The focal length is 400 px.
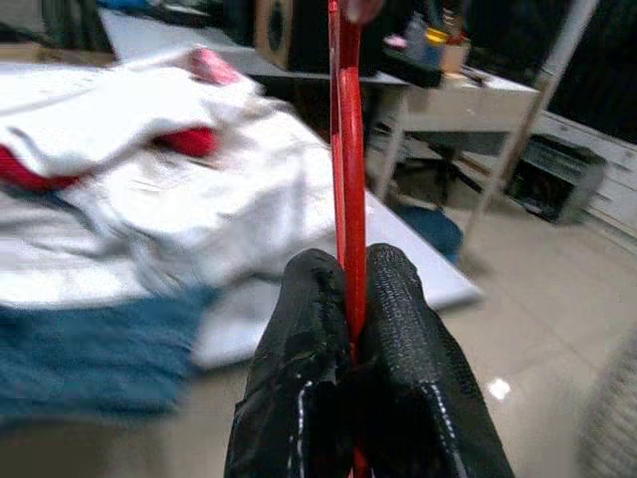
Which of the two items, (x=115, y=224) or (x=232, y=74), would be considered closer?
(x=115, y=224)

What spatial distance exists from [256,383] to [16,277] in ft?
0.669

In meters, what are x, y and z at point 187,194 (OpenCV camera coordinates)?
(-0.078, -0.024, 0.241)

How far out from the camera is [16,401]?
0.171 metres

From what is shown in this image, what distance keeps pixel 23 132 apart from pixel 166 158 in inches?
3.02

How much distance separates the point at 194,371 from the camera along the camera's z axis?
210mm

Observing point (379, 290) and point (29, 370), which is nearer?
point (379, 290)

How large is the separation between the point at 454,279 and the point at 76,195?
275 millimetres

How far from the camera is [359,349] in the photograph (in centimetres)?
6.7

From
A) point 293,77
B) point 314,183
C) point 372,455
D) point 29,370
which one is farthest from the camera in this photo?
point 293,77

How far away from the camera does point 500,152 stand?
138.4 cm

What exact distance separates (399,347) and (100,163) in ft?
0.758

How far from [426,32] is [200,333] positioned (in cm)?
109.9

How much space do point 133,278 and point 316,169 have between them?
0.143 m

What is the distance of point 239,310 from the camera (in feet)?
0.821

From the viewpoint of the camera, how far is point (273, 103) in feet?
1.125

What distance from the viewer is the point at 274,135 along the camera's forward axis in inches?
12.27

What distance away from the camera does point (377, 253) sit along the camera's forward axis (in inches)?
3.22

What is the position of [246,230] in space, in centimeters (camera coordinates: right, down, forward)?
(-4.4, -0.2, 24.5)

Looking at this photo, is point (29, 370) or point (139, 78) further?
point (139, 78)

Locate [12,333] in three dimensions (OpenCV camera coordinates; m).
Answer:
(-0.147, 0.047, 0.193)

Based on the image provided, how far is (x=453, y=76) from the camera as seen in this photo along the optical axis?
1.156 metres

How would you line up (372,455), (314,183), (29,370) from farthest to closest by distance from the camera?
(314,183) → (29,370) → (372,455)
